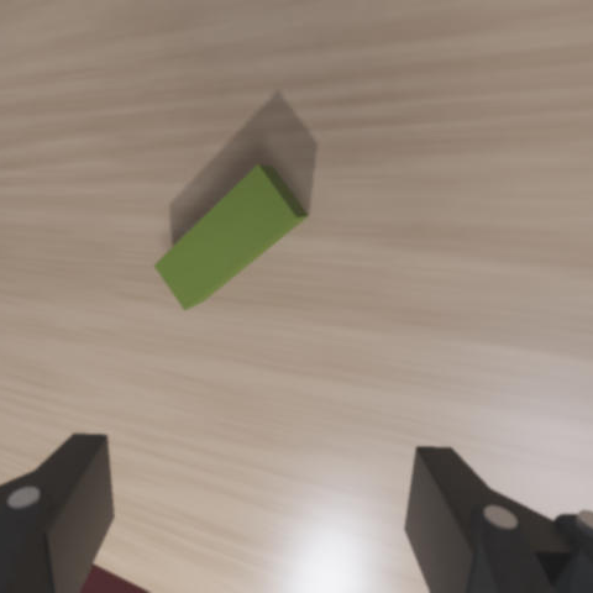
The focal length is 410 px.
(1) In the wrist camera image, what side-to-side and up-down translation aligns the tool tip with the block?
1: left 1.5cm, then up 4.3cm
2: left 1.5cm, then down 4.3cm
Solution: 1
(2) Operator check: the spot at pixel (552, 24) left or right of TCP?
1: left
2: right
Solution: 2
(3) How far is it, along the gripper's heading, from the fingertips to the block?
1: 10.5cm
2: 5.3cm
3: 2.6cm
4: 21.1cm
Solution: 1
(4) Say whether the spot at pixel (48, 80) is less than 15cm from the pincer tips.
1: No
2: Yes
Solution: 1
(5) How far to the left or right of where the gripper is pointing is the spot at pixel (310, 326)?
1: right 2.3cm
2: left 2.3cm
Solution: 1
